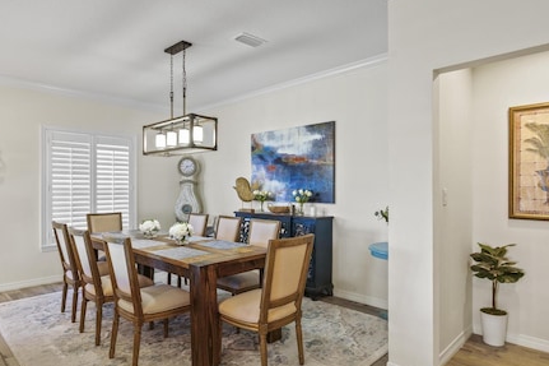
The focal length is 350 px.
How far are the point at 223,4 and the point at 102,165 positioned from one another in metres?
3.74

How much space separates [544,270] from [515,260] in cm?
20

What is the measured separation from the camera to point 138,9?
2.72 metres

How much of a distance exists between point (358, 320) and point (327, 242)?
0.99 metres

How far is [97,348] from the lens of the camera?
2.90 meters

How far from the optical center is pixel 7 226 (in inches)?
181

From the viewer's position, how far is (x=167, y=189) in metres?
6.22

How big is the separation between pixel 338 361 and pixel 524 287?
1645mm

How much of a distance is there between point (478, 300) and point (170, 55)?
150 inches

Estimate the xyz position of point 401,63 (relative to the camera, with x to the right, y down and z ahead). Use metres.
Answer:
(0.87, -0.81, 2.33)

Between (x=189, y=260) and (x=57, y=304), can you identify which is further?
(x=57, y=304)

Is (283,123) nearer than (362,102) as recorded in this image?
No

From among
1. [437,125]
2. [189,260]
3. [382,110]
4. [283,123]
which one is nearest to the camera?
[437,125]

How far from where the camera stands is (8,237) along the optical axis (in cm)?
463

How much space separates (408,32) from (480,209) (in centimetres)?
172

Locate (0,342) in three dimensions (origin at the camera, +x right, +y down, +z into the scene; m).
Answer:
(-2.32, 1.35, 3.06)

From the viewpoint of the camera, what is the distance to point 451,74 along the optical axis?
104 inches

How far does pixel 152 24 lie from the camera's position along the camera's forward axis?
2978mm

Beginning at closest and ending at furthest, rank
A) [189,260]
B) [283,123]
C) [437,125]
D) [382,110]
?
[437,125], [189,260], [382,110], [283,123]

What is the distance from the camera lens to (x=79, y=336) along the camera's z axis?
315cm

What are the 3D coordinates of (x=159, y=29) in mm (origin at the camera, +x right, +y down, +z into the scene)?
(-997, -1342, 3073)

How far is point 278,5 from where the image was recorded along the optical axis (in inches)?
104

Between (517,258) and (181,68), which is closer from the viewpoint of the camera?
(517,258)
